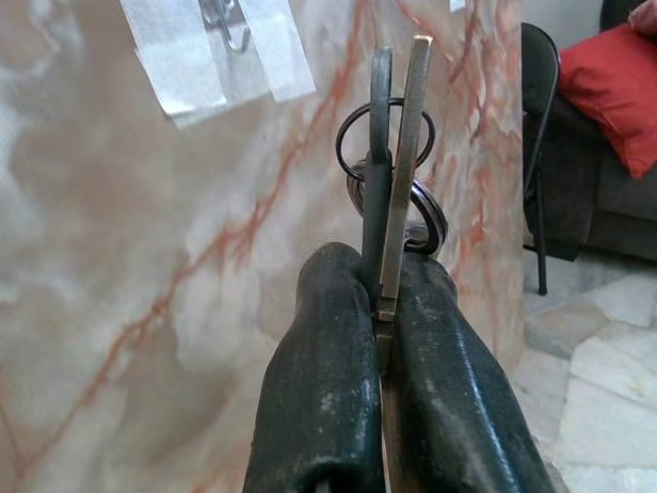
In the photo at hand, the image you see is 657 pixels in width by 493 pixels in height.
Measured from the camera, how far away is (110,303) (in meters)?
0.18

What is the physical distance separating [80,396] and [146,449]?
0.157 ft

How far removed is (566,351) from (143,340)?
1.11 meters

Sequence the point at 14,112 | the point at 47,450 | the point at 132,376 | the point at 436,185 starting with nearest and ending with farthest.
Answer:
the point at 14,112
the point at 47,450
the point at 132,376
the point at 436,185

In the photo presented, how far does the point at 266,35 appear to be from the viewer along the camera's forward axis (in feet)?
0.73

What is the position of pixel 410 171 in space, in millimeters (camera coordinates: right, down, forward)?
(13, -12, 69)

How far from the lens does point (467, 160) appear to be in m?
0.46

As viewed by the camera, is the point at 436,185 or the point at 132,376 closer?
the point at 132,376

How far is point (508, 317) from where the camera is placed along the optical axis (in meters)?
0.69

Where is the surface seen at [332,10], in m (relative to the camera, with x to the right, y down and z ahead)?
(0.002, -0.146, 0.261)

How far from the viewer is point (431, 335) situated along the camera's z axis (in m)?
0.06

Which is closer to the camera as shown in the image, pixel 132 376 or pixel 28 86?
pixel 28 86

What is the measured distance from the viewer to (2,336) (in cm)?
15.3

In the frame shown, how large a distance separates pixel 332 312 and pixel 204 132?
16.3 centimetres

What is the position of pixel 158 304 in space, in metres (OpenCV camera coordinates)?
(-0.079, 0.027, 0.200)

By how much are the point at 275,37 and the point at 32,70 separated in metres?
0.12

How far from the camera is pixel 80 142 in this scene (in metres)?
0.16

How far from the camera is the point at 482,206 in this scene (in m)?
0.52

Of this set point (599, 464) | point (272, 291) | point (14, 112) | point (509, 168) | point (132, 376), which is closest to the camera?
point (14, 112)

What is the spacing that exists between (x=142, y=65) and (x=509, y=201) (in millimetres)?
543

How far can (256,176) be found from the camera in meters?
0.23

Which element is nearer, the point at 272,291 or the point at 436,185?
the point at 272,291

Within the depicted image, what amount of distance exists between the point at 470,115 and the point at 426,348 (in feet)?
1.44
